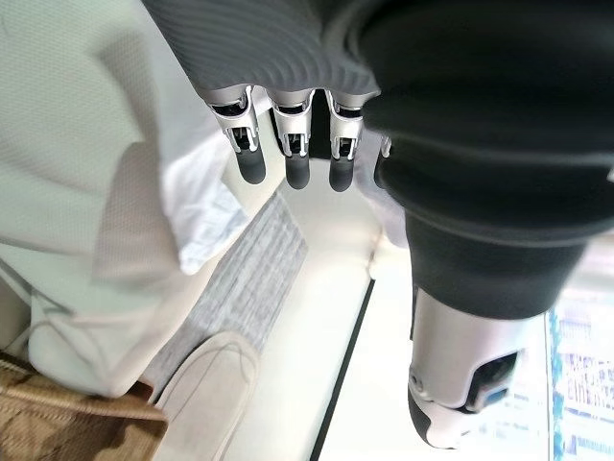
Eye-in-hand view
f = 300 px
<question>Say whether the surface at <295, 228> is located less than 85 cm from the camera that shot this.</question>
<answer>Nope</answer>
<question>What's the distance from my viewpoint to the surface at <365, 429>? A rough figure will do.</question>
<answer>Around 173 cm</answer>
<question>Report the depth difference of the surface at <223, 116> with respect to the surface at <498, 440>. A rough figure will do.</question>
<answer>Around -142 cm</answer>
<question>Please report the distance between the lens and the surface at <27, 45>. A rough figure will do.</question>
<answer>Around 19 cm</answer>
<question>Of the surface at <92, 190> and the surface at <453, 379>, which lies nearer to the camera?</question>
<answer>The surface at <453, 379></answer>
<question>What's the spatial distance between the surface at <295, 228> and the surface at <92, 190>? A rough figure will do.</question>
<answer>Around 102 cm</answer>
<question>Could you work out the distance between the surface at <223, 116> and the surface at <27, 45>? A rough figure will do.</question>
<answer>Around 19 cm</answer>
